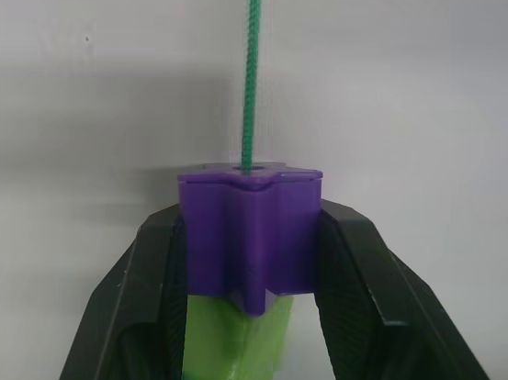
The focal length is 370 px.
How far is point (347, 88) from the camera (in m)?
0.104
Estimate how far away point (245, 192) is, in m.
0.076
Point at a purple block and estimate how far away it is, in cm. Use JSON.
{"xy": [252, 220], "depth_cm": 7.5}
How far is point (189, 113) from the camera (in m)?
0.106
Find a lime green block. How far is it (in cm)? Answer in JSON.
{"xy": [233, 349], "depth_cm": 9.2}
